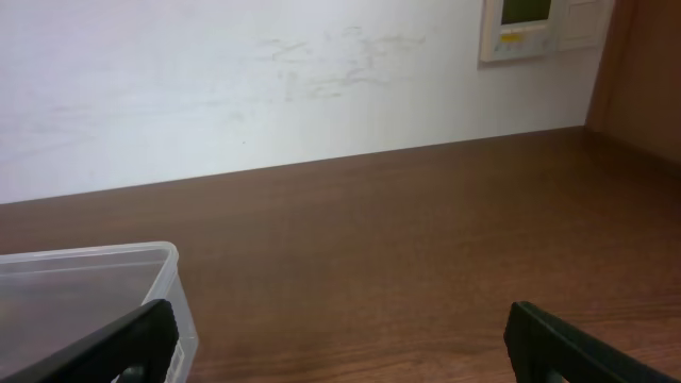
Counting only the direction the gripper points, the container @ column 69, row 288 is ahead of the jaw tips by 14.4 cm.
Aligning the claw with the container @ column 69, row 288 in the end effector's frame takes 21.6 cm to the left and 11.5 cm down.
